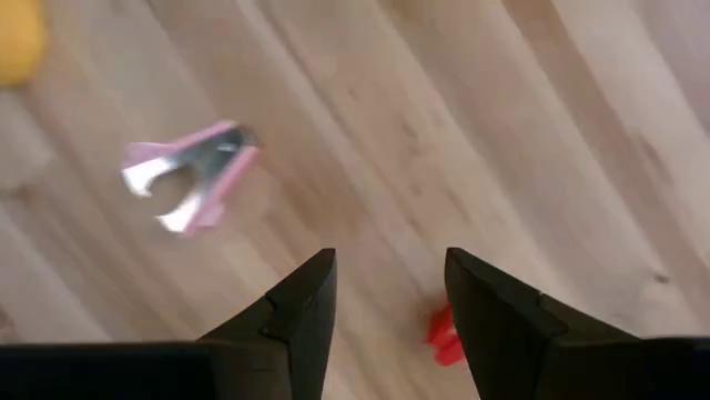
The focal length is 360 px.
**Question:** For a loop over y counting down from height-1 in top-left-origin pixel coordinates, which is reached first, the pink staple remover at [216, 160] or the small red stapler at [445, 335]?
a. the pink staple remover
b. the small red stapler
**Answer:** b.

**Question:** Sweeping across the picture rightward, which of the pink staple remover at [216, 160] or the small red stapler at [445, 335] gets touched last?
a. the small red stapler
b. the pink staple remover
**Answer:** a.

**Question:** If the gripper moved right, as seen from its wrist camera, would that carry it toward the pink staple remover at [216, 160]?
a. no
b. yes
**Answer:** a.

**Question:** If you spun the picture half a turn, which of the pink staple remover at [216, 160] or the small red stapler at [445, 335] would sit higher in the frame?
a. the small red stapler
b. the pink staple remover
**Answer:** a.

